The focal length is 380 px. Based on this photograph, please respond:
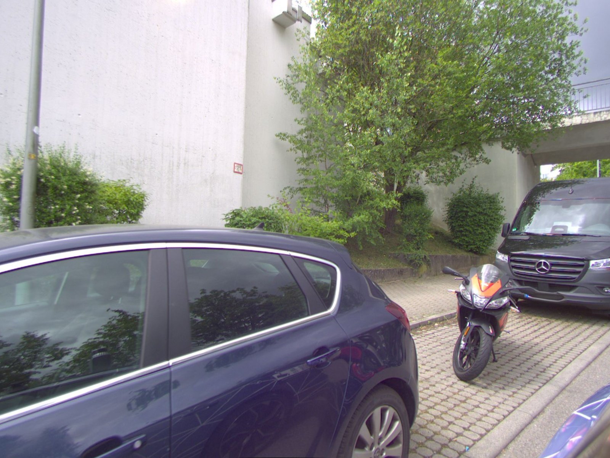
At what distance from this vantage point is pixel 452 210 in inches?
601

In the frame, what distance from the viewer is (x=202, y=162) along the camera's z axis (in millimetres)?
7627

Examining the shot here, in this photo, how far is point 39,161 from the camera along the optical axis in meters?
4.08

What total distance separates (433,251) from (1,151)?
10.9 metres

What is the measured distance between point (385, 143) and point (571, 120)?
9.36 m

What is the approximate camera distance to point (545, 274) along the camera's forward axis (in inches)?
268

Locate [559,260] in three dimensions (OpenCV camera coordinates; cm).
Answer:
(423, 50, 661)

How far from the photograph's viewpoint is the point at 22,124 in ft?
17.2

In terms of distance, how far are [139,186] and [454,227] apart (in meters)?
12.4

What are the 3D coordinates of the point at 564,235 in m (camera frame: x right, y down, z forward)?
(4.52, 0.10, 6.92)

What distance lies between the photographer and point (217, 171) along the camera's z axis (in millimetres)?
7941

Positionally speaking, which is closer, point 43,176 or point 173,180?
point 43,176

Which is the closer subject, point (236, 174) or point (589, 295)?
point (589, 295)

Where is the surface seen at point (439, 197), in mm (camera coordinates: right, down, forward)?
(6450, -1496, 18715)

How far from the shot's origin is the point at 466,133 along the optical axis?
42.4 feet

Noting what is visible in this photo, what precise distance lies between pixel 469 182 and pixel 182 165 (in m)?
11.9

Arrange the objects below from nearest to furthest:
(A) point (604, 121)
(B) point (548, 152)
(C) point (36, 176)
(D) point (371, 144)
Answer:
(C) point (36, 176) → (D) point (371, 144) → (A) point (604, 121) → (B) point (548, 152)

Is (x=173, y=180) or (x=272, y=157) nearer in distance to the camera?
(x=173, y=180)

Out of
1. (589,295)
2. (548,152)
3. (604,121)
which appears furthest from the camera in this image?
(548,152)

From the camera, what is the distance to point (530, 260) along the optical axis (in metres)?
7.01

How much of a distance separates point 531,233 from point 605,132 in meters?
11.6

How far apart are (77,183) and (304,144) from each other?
6.47 metres

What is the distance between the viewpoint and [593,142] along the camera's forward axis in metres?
16.3
